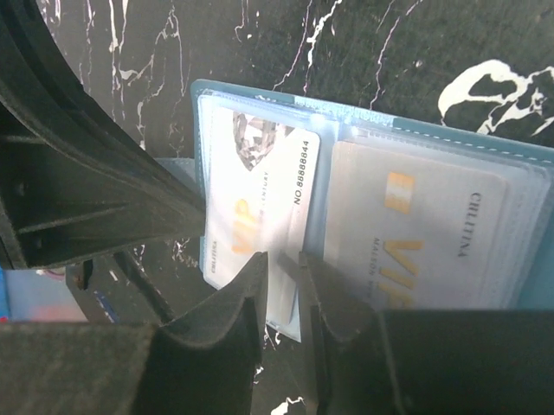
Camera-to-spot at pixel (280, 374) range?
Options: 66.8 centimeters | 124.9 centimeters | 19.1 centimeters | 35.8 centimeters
19.1 centimeters
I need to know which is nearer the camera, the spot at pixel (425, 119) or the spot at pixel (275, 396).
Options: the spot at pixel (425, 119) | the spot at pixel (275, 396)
the spot at pixel (425, 119)
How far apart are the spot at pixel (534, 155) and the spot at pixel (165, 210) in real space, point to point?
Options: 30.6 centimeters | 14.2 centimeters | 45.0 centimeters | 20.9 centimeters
14.2 centimeters
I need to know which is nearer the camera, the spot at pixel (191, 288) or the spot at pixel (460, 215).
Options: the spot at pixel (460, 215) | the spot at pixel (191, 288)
the spot at pixel (460, 215)
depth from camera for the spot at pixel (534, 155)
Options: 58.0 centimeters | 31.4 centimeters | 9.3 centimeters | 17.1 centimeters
9.3 centimeters
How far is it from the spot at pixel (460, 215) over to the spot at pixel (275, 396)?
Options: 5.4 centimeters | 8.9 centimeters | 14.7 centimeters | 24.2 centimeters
14.7 centimeters
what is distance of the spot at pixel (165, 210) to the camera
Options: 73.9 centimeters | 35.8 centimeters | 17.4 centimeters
17.4 centimeters
